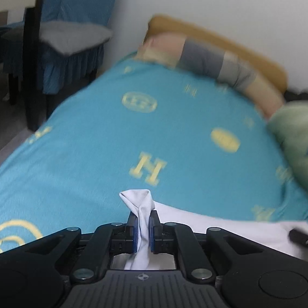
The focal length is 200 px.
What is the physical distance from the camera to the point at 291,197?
37.0cm

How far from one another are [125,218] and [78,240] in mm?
141

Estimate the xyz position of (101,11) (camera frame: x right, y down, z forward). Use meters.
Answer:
(-0.254, -0.737, 0.821)

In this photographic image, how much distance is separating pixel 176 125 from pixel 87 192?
0.779ft

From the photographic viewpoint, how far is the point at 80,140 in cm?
29.5

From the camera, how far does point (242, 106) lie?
64.6 cm

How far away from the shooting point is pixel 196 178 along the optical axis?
0.31 meters

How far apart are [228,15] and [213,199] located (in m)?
1.08

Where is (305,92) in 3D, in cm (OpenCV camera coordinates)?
(83.9, -35.5, 85.1)

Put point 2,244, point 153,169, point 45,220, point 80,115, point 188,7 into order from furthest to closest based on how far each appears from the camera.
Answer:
1. point 188,7
2. point 80,115
3. point 153,169
4. point 45,220
5. point 2,244

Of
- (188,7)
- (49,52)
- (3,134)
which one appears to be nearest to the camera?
(49,52)

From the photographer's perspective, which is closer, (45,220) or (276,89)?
(45,220)

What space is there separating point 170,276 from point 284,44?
1312mm

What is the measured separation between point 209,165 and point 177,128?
10.1 centimetres

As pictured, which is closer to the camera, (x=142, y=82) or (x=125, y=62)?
(x=142, y=82)

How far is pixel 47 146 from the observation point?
0.888ft

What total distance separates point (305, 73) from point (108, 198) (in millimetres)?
1338

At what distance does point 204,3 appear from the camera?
0.87 meters

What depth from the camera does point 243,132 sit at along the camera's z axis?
489mm

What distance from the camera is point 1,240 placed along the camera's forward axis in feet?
0.49

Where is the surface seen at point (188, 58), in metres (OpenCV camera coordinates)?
(0.129, -0.351, 0.676)

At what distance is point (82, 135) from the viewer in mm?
306

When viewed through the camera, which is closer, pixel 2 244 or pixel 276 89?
pixel 2 244
